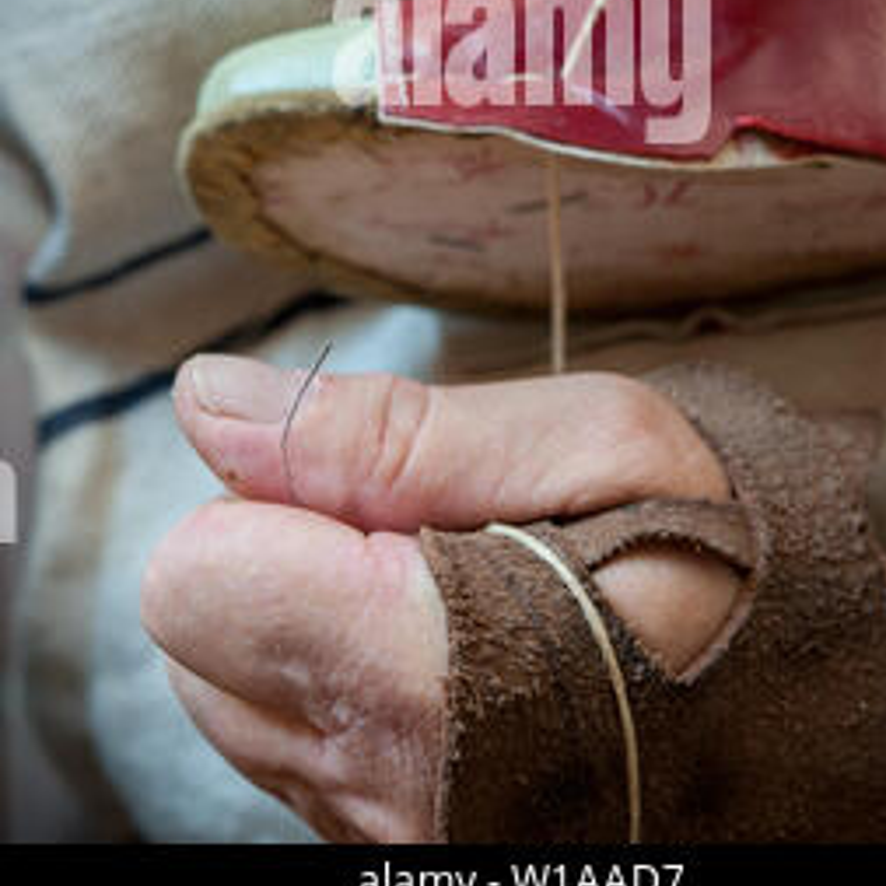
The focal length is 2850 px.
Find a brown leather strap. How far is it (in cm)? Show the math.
Pixel: (733, 705)
Endpoints: (439, 803), (877, 551)
Apparent size = sqrt((877 - 439)^2 + (803 - 551)^2) = 505 px
True size: about 7.2 cm
Distance = focal length * true size / apparent size = 2850 * 7.2 / 505 = 40.6 cm
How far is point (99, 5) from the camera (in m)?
0.488
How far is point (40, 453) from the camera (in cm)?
49.6
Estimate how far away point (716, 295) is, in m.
0.474
